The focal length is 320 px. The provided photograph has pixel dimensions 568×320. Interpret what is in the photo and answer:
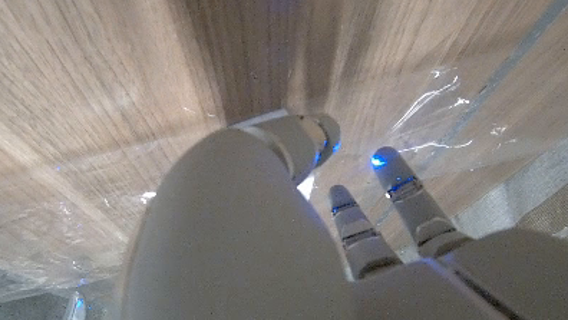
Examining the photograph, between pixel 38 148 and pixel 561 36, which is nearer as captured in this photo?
pixel 38 148

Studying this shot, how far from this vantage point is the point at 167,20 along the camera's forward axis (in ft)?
0.451

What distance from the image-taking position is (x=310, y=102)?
226 mm

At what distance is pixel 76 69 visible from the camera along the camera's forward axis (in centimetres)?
13.4

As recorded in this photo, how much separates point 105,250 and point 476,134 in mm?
407

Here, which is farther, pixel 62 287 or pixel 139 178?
pixel 62 287

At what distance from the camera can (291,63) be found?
0.623ft

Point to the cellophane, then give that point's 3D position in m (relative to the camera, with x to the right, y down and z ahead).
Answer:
(426,102), at (0.112, -0.040, 0.291)

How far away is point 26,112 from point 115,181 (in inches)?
2.94

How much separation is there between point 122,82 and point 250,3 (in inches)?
2.70

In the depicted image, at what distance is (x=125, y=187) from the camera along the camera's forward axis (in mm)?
214

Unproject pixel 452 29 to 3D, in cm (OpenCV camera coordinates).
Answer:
(9.9, -7.1, 22.7)

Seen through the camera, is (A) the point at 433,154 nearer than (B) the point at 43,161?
No

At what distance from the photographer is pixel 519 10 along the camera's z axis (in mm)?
241

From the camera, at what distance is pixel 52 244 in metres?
0.234

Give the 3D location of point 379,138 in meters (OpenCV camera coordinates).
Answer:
(0.081, -0.015, 0.307)

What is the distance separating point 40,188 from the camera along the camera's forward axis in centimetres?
17.9

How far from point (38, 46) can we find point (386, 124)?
9.94 inches
